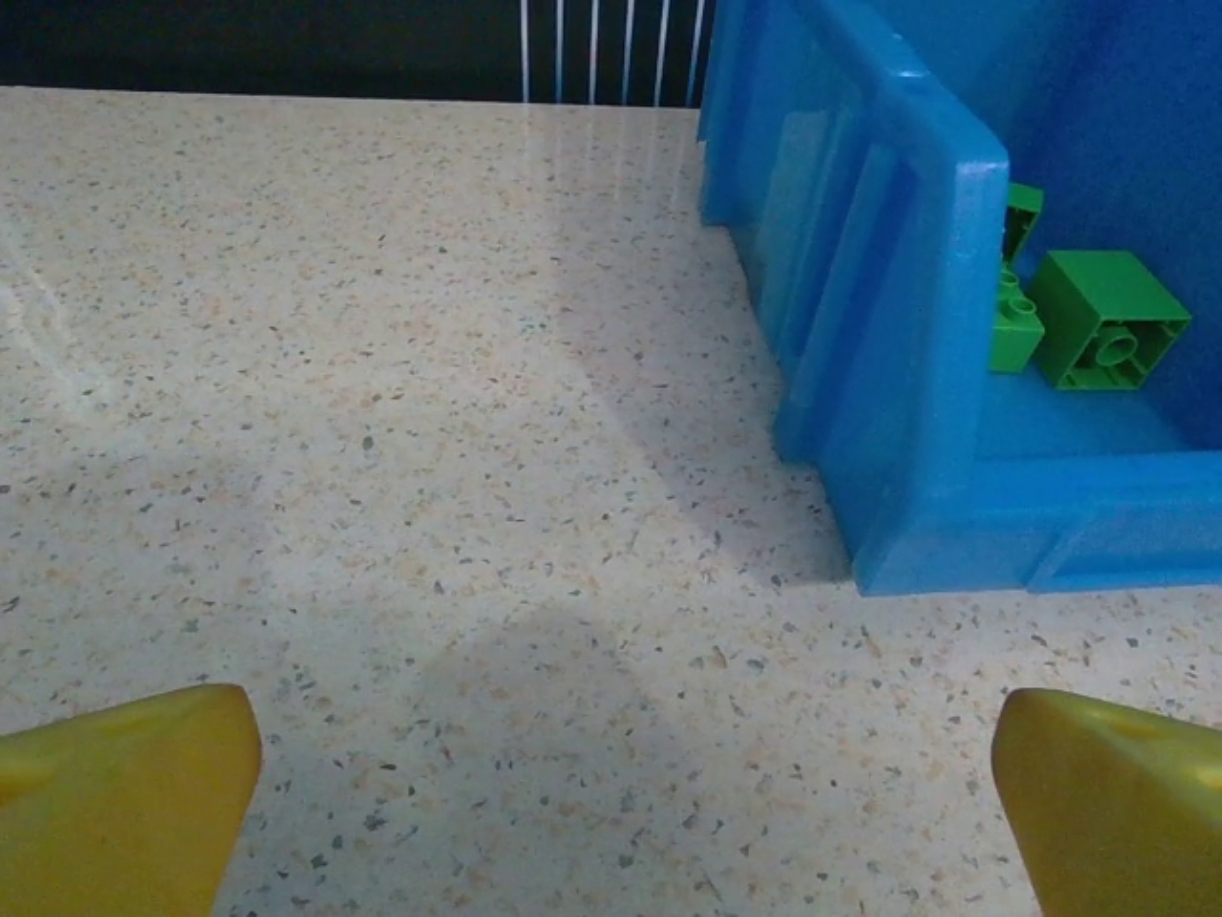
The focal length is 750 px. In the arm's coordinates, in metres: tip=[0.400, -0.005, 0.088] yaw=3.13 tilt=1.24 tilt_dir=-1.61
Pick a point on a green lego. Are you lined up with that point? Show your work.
Green lego: at (1114, 319)
Going straight down, the gripper lands at: (590, 892)
Offset right in the picture: about 0.163 m
Offset up in the picture: about 0.160 m
Picture right, in the arm's axes = (cos(yaw), sin(yaw)) = (cos(3.13), sin(3.13)) = (-1.000, 0.012)
Picture up, in the arm's axes = (-sin(yaw), cos(yaw)) = (-0.012, -1.000)
Move = offset right * picture right + offset up * picture up = 0.163 * (-1.000, 0.012) + 0.160 * (-0.012, -1.000) = (-0.165, -0.158) m
New position = tip + move = (0.400, -0.005) + (-0.165, -0.158) = (0.235, -0.163) m
Length of the move = sqrt((-0.165)^2 + (-0.158)^2) = 0.228 m
Lined up (within 0.02 m)? 0.228 >= 0.02, so no
